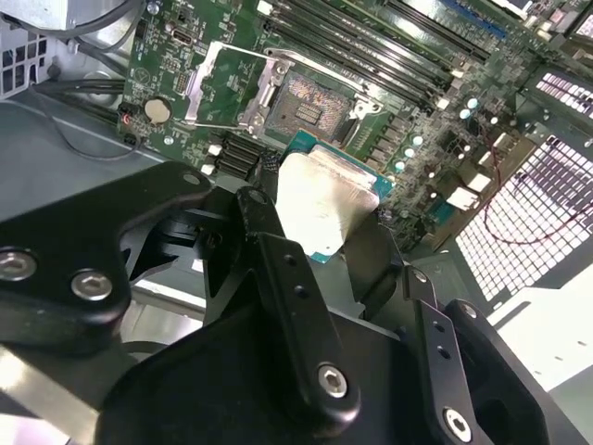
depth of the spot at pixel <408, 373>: 8.1 centimetres
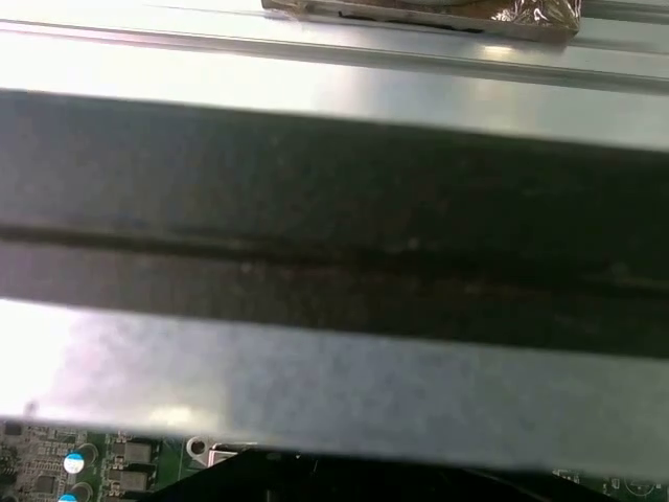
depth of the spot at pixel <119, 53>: 21.0 centimetres
